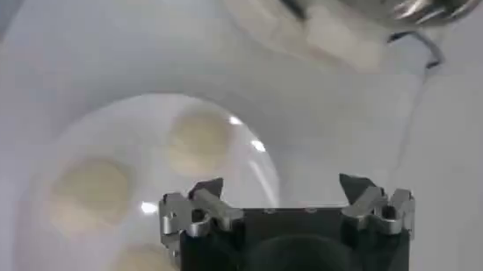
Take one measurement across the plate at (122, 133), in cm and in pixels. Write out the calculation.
True size ≈ 19.5 cm
Edges: (102, 109), (159, 252)
Size in pixels = sqrt((159 - 102)^2 + (252 - 109)^2) = 154 px
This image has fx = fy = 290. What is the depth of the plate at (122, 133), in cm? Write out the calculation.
Distance = focal length * true size / size in pixels = 290 * 19.5 / 154 = 36.7 cm
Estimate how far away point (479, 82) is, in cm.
59.3
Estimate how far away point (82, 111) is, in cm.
34.1
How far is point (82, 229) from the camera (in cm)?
33.6
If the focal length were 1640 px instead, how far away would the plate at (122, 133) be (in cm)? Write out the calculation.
Distance = focal length * true size / size in pixels = 1640 * 19.5 / 154 = 207.7 cm
